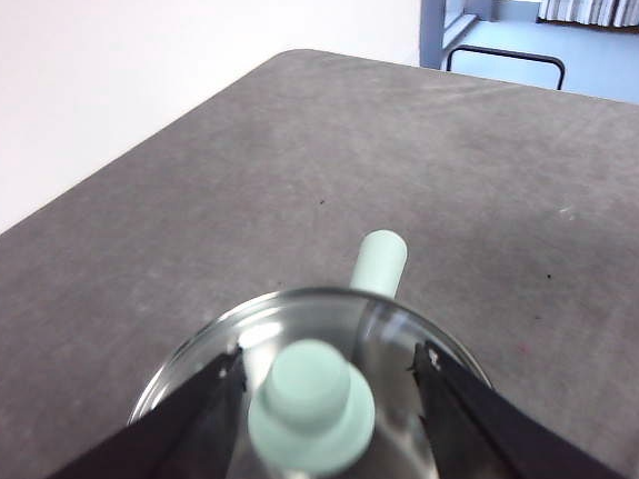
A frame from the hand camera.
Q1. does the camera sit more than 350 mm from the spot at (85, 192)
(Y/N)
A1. Y.

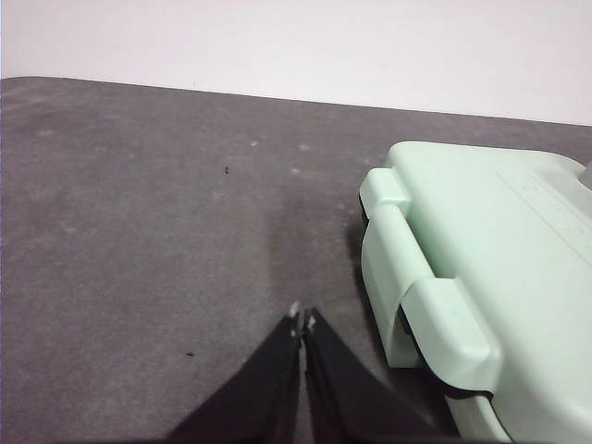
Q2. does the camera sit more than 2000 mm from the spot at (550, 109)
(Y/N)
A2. N.

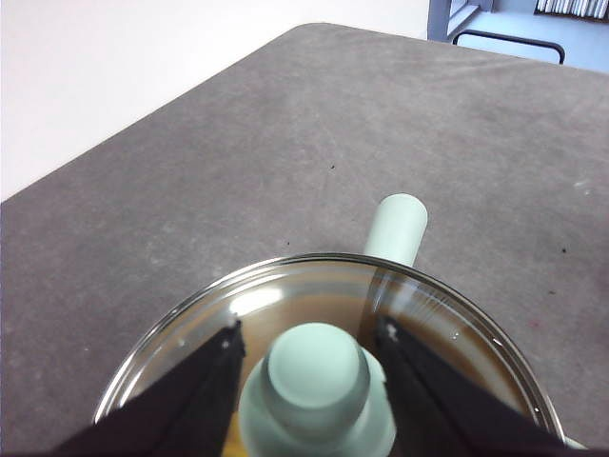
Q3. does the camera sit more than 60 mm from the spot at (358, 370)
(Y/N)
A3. Y.

